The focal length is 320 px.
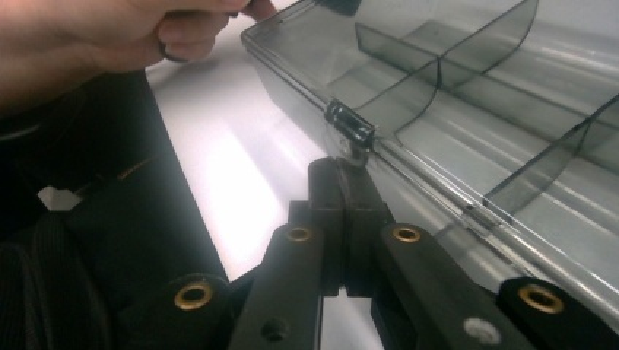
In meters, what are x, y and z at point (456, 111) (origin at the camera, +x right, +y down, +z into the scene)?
(0.067, -0.029, 0.144)

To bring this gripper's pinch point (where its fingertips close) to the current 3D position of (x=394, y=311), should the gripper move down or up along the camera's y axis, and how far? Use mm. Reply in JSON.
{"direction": "down", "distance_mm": 22}

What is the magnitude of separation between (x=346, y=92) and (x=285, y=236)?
0.123m

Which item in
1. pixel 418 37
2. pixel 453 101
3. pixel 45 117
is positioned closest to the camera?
pixel 453 101

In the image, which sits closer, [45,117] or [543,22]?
[543,22]

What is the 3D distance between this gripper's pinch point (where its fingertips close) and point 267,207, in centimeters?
4.1

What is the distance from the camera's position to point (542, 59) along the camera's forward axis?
0.491 ft

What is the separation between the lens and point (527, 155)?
119 mm

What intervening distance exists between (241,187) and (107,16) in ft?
0.442

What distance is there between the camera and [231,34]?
10.92 inches

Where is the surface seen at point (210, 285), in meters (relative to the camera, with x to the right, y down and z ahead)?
(-0.019, 0.021, 0.061)

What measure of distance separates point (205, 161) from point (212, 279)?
12.4 cm

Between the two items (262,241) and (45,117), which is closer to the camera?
(262,241)

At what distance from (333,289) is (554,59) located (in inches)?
6.03

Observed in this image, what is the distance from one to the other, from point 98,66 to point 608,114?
0.287 metres

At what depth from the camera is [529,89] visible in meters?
0.140

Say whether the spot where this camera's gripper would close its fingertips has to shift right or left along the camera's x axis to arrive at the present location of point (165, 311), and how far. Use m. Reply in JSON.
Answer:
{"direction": "left", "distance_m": 0.033}

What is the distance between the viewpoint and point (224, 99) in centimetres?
21.1

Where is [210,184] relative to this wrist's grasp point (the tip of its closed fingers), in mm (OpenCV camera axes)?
(-59, -2, 50)

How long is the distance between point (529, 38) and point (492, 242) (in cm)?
12.4

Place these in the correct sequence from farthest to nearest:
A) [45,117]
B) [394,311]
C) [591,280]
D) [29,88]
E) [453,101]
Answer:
1. [45,117]
2. [29,88]
3. [453,101]
4. [591,280]
5. [394,311]

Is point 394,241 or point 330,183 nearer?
point 394,241

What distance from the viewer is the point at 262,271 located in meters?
0.062

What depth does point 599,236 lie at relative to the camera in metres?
0.096

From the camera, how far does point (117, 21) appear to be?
7.40 inches

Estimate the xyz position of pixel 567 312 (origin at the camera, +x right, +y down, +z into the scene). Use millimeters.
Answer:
(43, 23, 53)

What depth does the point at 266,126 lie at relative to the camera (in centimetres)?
17.9
